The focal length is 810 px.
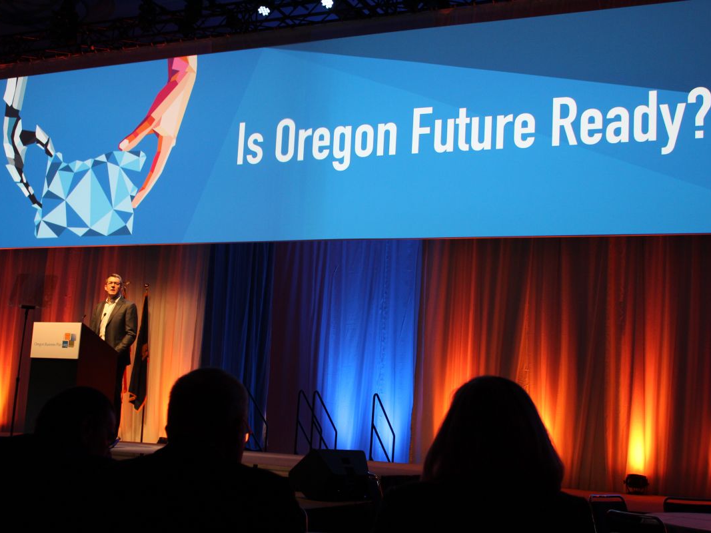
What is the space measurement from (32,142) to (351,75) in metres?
3.18

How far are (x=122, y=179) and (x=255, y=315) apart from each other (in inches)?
117

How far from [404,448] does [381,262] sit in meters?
2.06

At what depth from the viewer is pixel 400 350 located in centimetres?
895

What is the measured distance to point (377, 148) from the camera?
6.18 meters

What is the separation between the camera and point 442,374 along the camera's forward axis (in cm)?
867

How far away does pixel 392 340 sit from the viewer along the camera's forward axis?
900 centimetres

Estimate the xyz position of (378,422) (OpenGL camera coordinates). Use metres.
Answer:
(0.26, -1.70, -8.90)

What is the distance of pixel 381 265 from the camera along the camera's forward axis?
9.18m

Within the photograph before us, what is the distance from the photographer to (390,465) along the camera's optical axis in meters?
7.37

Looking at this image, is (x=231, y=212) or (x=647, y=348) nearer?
(x=231, y=212)

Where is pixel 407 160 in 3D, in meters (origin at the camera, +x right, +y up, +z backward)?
(0.39, 0.79, -6.06)

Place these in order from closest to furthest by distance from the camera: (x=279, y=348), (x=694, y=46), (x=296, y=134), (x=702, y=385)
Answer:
(x=694, y=46), (x=296, y=134), (x=702, y=385), (x=279, y=348)

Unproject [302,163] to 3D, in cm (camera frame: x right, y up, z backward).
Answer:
(-42, 81, -643)

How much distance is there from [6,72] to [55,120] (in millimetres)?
1645

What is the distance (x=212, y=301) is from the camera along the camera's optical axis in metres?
9.82

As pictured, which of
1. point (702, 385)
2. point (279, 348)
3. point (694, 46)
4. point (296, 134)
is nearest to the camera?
point (694, 46)

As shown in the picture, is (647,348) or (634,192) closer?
(634,192)

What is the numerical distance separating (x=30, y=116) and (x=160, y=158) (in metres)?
1.57

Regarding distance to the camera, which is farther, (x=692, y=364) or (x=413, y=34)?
(x=692, y=364)

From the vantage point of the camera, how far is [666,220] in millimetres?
5254

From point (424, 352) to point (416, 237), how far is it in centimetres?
310

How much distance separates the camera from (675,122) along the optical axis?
5.28 m
